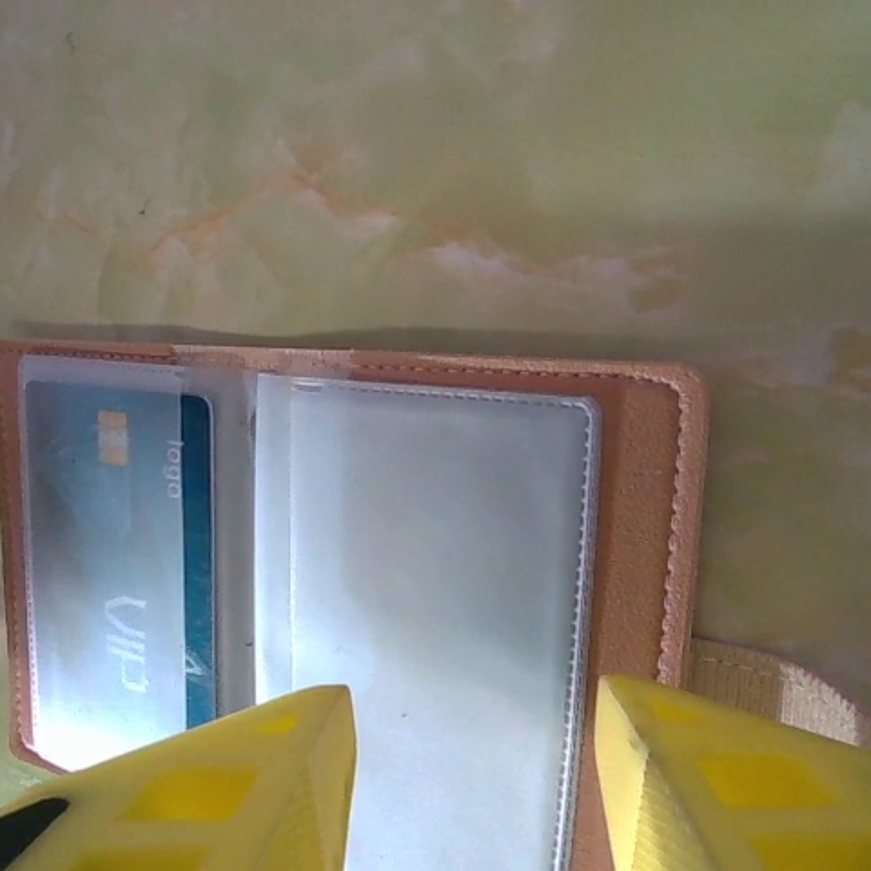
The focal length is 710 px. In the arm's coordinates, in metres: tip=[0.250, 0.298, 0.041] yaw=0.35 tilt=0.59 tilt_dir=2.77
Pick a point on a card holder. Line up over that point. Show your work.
Card holder: at (648, 525)
Going straight down, the gripper lands at: (544, 647)
Offset right in the image ≈ 0.017 m
Offset up in the image ≈ 0.021 m
Image right, in the arm's axes = (cos(yaw), sin(yaw)) = (cos(0.35), sin(0.35)) = (0.939, 0.343)
Image up, in the arm's axes = (-sin(yaw), cos(yaw)) = (-0.343, 0.939)
Move = offset right × image right + offset up × image up = 0.017 × (0.939, 0.343) + 0.021 × (-0.343, 0.939) = (0.009, 0.026) m
Target = tip + move = (0.250, 0.298) + (0.009, 0.026) = (0.259, 0.324) m
Distance to move = √(0.009² + 0.026²) = 0.028 m
Lined up already (within 0.02 m)? 0.028 ≥ 0.02, so no
